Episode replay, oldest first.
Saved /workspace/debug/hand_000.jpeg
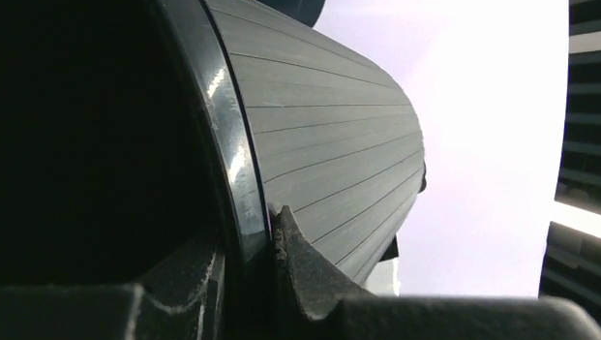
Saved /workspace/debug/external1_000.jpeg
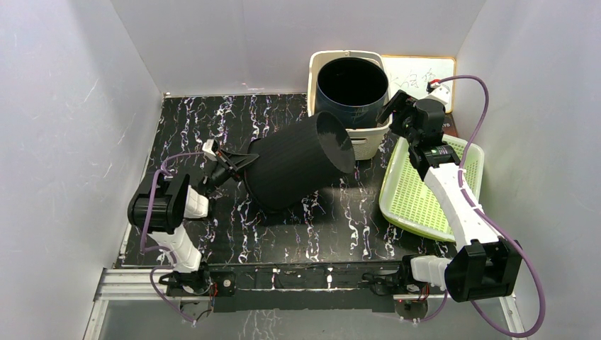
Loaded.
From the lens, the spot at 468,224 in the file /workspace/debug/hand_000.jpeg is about 38 inches away.
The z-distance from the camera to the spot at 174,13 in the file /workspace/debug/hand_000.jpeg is 4 inches.
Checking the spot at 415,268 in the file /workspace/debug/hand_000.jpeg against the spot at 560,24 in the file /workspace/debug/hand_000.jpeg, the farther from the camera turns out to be the spot at 415,268 in the file /workspace/debug/hand_000.jpeg.
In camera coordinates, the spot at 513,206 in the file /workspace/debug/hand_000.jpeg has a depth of 38 inches.
